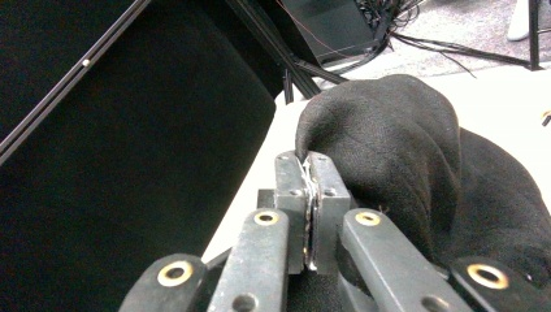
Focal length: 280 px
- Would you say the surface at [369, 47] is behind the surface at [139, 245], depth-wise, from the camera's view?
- Yes.
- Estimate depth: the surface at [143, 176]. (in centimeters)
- 118.2 cm.
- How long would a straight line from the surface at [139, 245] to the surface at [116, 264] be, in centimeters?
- 10.8 cm.
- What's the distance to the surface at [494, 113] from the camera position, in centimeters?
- 40.3 cm.
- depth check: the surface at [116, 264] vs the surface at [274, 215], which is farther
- The surface at [116, 264].
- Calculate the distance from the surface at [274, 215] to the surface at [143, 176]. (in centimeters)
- 123.8 cm.
